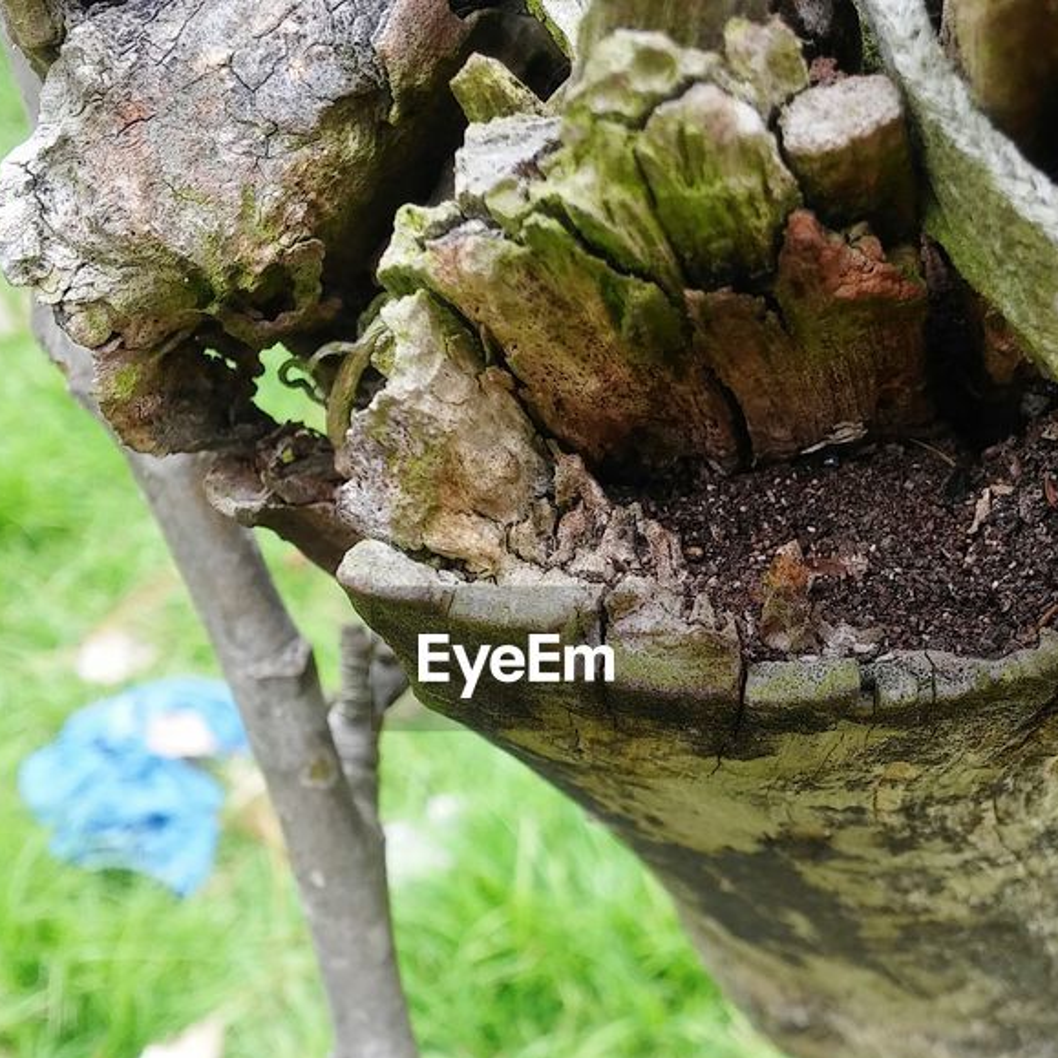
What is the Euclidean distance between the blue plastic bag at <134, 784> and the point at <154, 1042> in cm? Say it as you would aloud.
nineteen centimetres
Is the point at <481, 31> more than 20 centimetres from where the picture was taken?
yep
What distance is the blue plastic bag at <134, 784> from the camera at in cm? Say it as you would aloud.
one hundred thirty centimetres
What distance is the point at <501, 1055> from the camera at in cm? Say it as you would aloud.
one hundred fifteen centimetres
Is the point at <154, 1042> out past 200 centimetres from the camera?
nope
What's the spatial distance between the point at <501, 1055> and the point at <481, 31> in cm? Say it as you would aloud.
eighty-three centimetres
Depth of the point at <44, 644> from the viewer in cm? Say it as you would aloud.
one hundred forty-four centimetres
